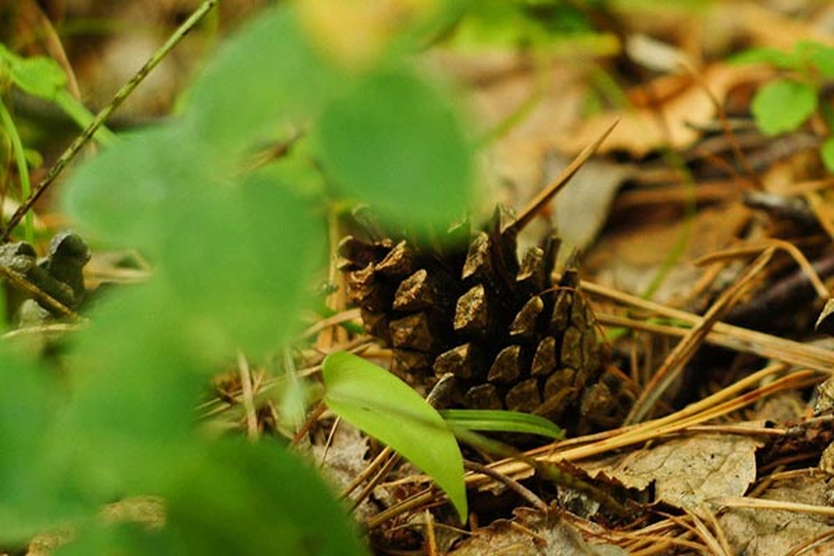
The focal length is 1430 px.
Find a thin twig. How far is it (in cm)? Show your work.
Pixel: (692, 342)
Opposite edges: (626, 423), (772, 248)
Size in the image = √((772 − 626)² + (423 − 248)²) = 228 px
Physical size ≈ 3.9 cm
Depth = focal length × physical size ÷ size in the image = 1430 × 3.9 ÷ 228 = 24.5 cm
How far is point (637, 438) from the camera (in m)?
0.225
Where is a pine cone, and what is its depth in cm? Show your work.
Pixel: (487, 320)
Opposite edges: (342, 242), (631, 401)
Size in the image = √((631 − 342)² + (401 − 242)²) = 330 px
Physical size ≈ 5.1 cm
Depth = focal length × physical size ÷ size in the image = 1430 × 5.1 ÷ 330 = 22.1 cm
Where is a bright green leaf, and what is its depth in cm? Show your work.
Pixel: (395, 420)
Opposite edges: (327, 357), (466, 506)
Size in the image = √((466 − 327)² + (506 − 357)²) = 204 px
Physical size ≈ 2.8 cm
Depth = focal length × physical size ÷ size in the image = 1430 × 2.8 ÷ 204 = 19.6 cm
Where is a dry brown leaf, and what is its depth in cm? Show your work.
Pixel: (665, 116)
Opposite edges: (567, 152), (767, 71)
Size in the image = √((767 − 567)² + (152 − 71)²) = 216 px
Physical size ≈ 5.3 cm
Depth = focal length × physical size ÷ size in the image = 1430 × 5.3 ÷ 216 = 35.1 cm
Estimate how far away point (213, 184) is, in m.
0.153
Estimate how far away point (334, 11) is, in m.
0.148
